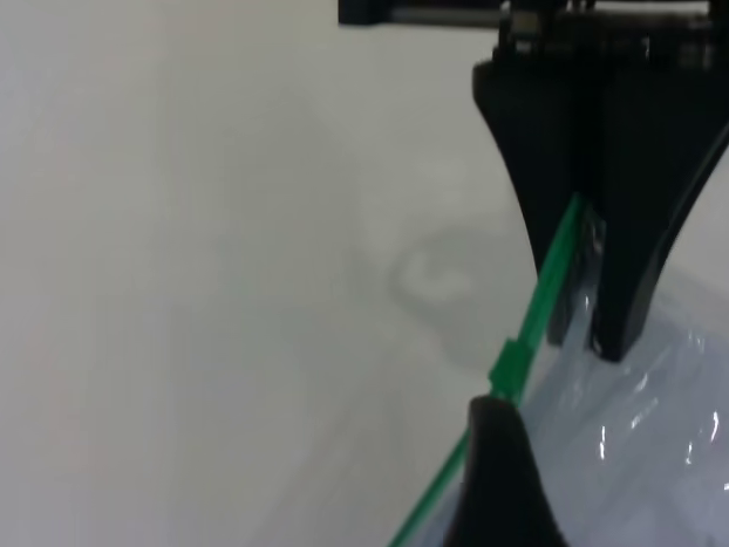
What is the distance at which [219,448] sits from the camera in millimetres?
364

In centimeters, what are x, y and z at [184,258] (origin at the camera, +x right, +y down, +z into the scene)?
(-10.4, -0.9, 41.7)

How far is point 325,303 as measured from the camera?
38.0cm

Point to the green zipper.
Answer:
(544,288)

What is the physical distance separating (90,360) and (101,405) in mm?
29

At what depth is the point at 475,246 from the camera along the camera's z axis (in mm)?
368

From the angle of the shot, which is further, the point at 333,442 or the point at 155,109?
the point at 155,109

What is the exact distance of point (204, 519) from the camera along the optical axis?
1.152ft

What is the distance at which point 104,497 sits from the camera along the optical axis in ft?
1.22

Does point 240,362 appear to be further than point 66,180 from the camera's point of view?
No

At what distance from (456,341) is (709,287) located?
0.388 ft

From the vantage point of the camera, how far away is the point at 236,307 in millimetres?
395

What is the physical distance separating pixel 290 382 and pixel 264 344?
0.03 m

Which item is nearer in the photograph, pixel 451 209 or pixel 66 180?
pixel 451 209

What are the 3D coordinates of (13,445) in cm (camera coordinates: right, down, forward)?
(-19.1, 9.4, 39.6)

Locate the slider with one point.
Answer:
(505, 370)

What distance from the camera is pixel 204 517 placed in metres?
0.35

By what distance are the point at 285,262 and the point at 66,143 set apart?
0.19m

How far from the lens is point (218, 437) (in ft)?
1.20
